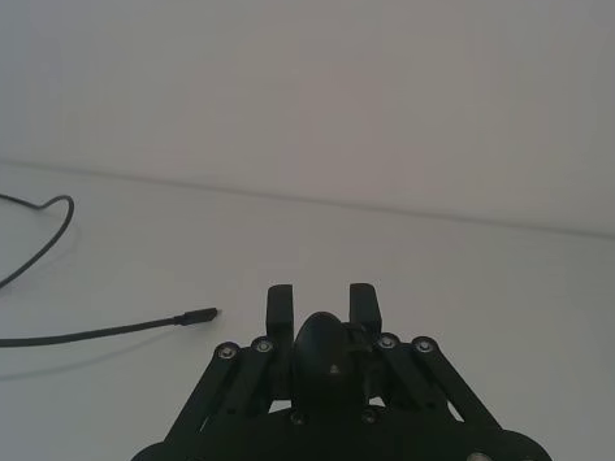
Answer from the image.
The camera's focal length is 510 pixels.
the spot at pixel (276, 57) camera range: 530 mm
farther of the spot at pixel (541, 182) and the spot at pixel (471, 333): the spot at pixel (541, 182)
the spot at pixel (277, 73) depth (from camera): 538 mm
the spot at pixel (125, 8) observed depth: 531 mm
camera range to the spot at pixel (228, 151): 597 mm
distance from camera to the spot at pixel (490, 251): 486 mm
